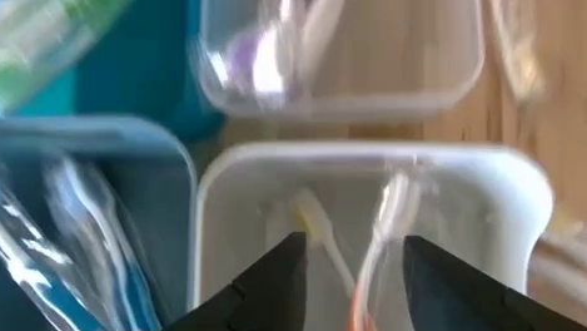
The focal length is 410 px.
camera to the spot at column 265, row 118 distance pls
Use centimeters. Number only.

18.1

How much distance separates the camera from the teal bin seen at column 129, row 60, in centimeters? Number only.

25.1

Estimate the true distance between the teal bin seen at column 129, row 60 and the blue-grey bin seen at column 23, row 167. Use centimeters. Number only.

8.3

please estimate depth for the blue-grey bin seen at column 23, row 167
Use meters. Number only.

0.219

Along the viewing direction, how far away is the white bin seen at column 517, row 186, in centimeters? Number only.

15.5

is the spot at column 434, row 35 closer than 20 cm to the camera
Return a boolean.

false

